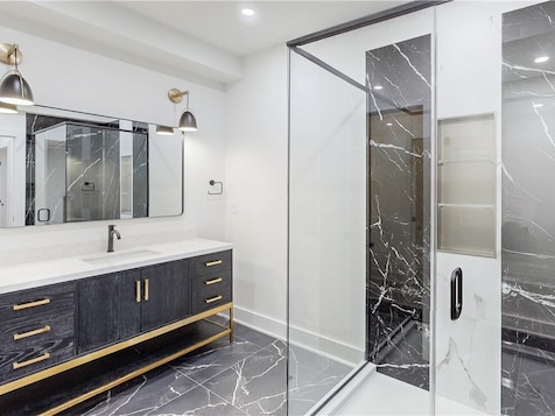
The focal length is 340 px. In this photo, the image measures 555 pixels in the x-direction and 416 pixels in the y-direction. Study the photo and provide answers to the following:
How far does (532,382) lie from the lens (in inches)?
69.8

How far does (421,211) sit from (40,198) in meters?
2.54

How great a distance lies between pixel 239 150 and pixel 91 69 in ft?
4.40

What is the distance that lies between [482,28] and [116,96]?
262 cm

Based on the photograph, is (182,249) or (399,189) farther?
(182,249)

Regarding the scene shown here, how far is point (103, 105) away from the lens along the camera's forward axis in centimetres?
273

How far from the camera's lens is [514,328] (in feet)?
5.86

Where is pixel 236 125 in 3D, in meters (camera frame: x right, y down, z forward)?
(-0.40, -0.83, 3.43)

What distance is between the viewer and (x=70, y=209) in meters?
2.58

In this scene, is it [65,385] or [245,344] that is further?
[245,344]

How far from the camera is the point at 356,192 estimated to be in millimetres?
2288

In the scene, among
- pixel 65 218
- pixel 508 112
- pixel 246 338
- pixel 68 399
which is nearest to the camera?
pixel 508 112

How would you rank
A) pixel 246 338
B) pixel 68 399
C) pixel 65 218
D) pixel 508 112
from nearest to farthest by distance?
1. pixel 508 112
2. pixel 68 399
3. pixel 65 218
4. pixel 246 338

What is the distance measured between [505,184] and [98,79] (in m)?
2.89

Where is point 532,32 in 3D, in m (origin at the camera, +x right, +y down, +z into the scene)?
(1.35, -0.94, 1.69)

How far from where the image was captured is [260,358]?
2674 mm

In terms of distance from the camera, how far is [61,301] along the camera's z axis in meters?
2.02

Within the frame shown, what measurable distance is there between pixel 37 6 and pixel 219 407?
265 cm

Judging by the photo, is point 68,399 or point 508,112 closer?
point 508,112

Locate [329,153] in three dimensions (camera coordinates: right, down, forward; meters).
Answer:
(0.35, -0.36, 2.21)

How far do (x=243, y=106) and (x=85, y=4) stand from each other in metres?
1.42

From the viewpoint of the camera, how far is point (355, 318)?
2.33 m

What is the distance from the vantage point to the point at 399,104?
2.16 meters
